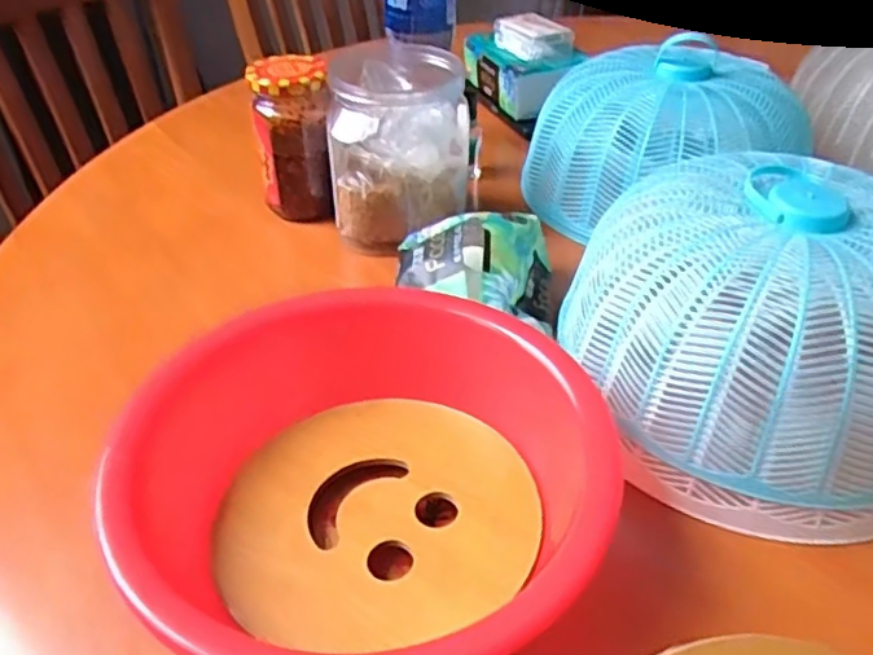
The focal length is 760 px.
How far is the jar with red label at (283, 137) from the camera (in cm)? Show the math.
Edges: (284, 55), (300, 221)
True span ≈ 14.0 cm
Apparent span = sqrt((300 - 284)^2 + (221 - 55)^2) = 167 px
Distance = focal length * true span / apparent span = 760 * 14.0 / 167 = 63.7 cm
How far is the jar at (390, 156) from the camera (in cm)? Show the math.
Edges: (387, 37), (387, 250)
True span ≈ 17.0 cm
Apparent span = 250 - 37 = 213 px
Distance = focal length * true span / apparent span = 760 * 17.0 / 213 = 60.7 cm
